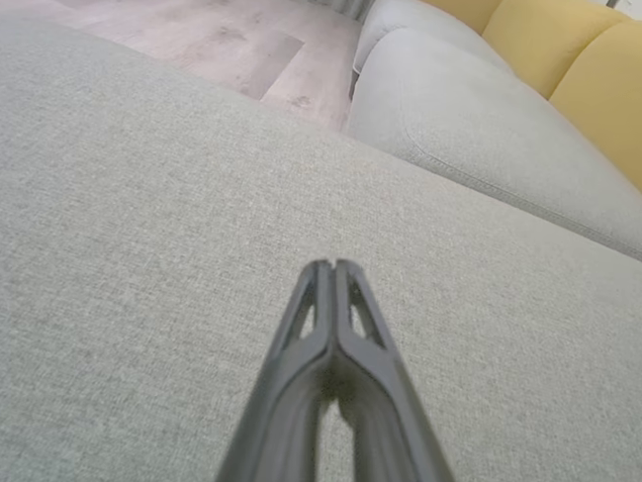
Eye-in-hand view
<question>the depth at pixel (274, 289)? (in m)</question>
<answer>0.234</answer>
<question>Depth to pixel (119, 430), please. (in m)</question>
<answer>0.161</answer>
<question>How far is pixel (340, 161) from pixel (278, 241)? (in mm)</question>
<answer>142</answer>
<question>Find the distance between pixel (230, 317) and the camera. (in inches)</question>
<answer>8.3</answer>
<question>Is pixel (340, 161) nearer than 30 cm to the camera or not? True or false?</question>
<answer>False.</answer>
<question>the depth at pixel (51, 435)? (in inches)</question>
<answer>6.0</answer>
